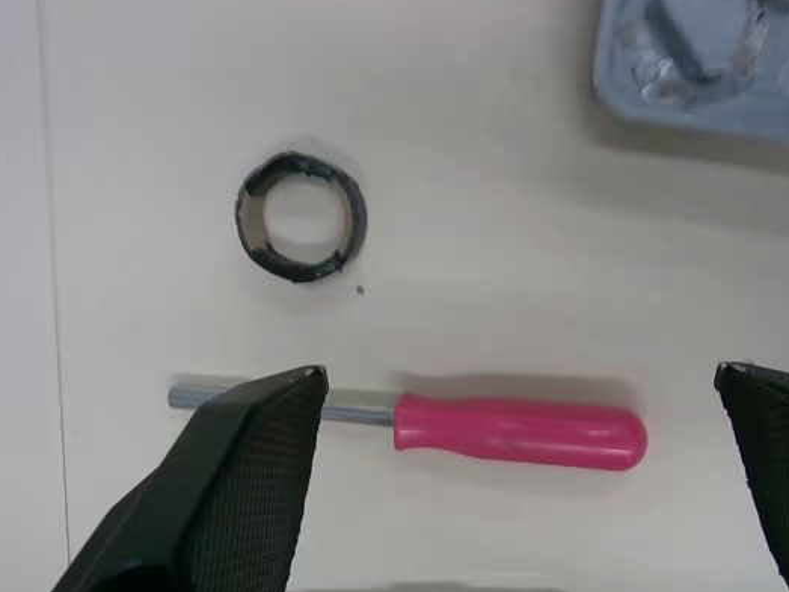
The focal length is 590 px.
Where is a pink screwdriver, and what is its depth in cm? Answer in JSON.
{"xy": [507, 431], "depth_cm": 21.9}
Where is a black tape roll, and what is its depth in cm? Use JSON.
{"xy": [290, 163], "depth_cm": 22.1}
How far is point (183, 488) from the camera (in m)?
0.063
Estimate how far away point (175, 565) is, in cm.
5.6
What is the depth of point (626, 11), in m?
0.188
